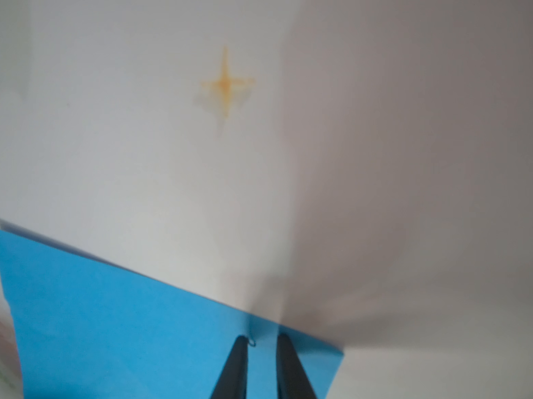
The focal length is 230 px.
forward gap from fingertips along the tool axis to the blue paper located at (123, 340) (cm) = 2.7
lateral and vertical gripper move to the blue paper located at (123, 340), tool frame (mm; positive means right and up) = (-84, -37)
